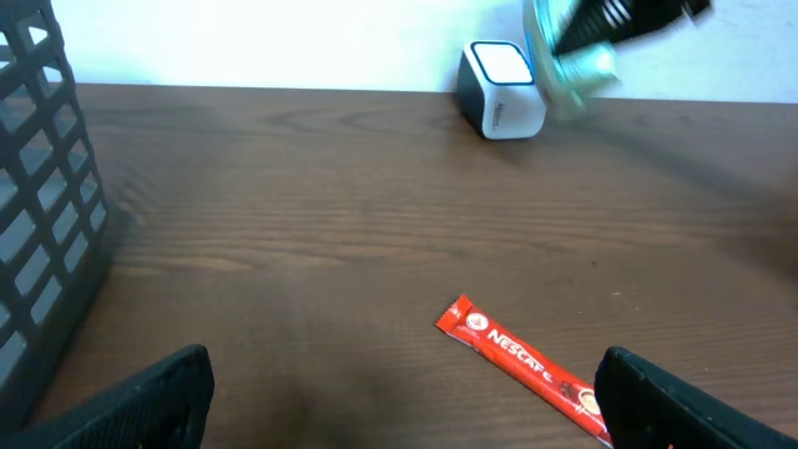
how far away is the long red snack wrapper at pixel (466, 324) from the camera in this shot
approx. 28.1 cm
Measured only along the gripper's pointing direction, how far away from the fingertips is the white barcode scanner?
approx. 42.8 cm
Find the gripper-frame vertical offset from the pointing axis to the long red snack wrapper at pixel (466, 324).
down 11.4 cm
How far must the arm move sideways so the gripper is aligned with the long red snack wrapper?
right 4.5 cm
